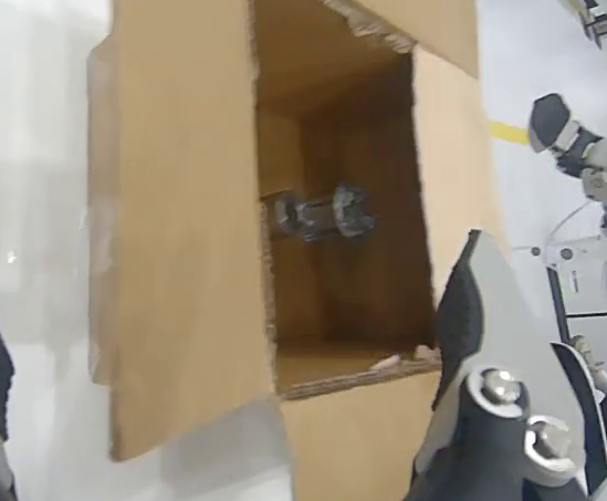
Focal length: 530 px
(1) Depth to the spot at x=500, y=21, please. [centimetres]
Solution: 331
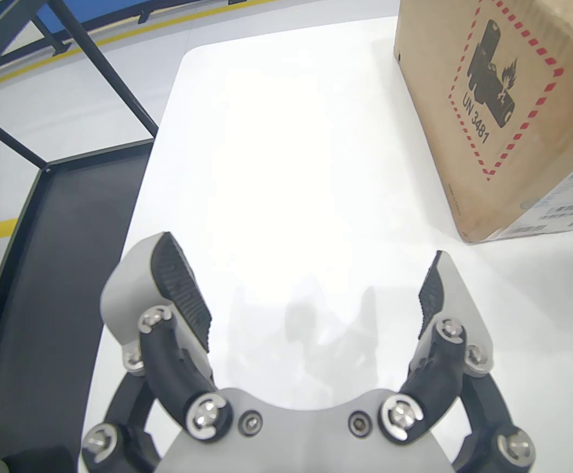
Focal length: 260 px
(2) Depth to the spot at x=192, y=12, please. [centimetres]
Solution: 188
